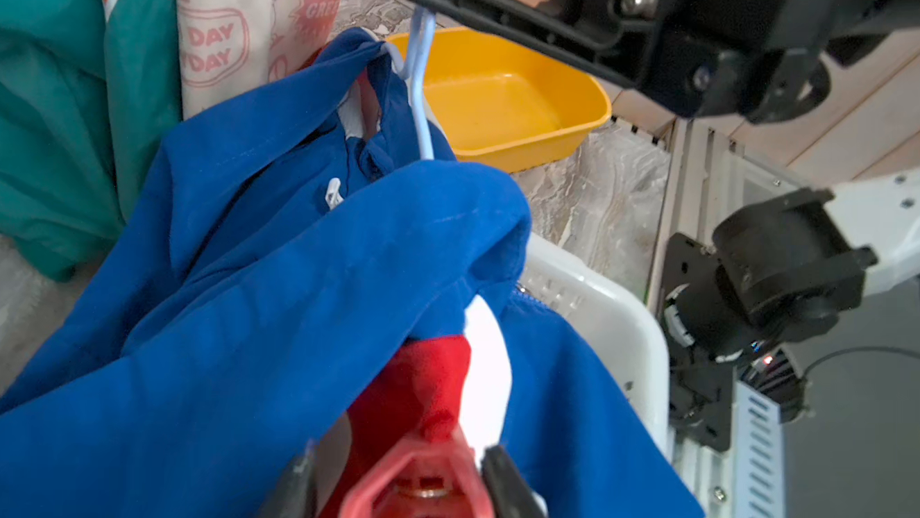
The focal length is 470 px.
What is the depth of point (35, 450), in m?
0.143
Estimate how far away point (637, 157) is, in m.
0.553
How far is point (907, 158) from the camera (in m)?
0.537
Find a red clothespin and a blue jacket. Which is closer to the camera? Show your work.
Red clothespin: at (424, 482), depth ~ 9.1 cm
Blue jacket: at (253, 301), depth ~ 13.2 cm
Comparison: 9.1 < 13.2
Closer: red clothespin
